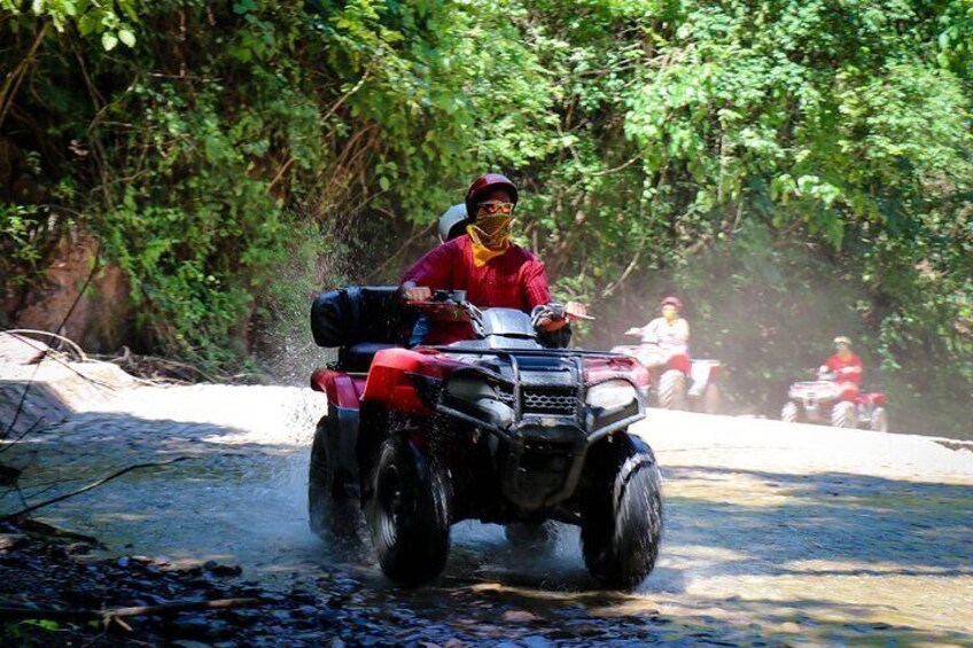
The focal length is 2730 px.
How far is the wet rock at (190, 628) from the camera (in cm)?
920.3
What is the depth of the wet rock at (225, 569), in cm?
1155.5
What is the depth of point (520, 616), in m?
10.488
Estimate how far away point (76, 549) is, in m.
11.586
